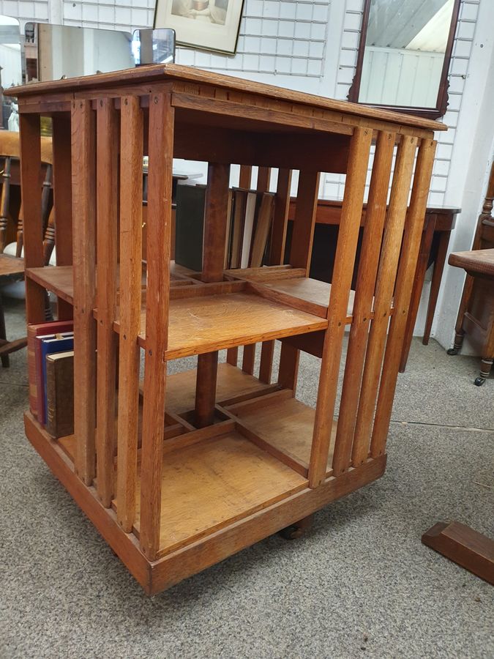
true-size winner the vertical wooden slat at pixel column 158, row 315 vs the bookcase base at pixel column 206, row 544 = vertical wooden slat
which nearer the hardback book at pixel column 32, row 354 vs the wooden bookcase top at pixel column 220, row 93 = wooden bookcase top
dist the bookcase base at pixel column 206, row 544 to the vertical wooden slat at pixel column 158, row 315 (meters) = 0.4
